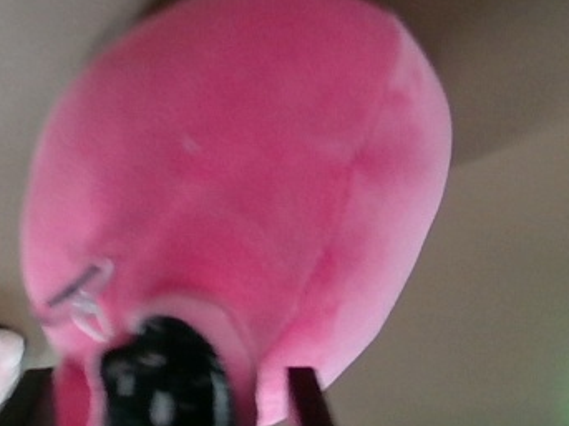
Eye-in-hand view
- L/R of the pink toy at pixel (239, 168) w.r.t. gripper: right
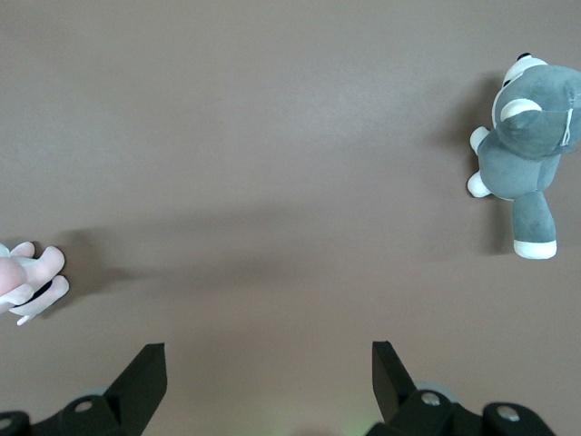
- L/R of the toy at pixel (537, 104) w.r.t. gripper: right
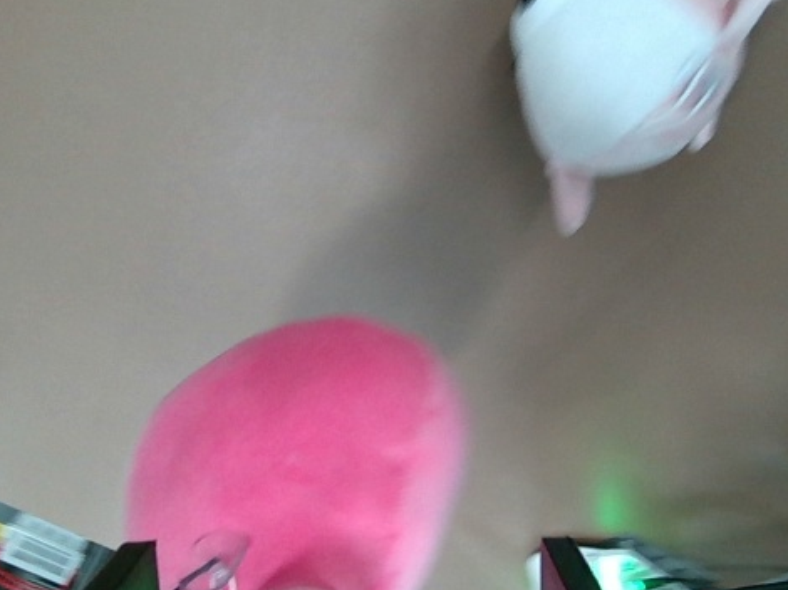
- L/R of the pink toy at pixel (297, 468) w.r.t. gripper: left
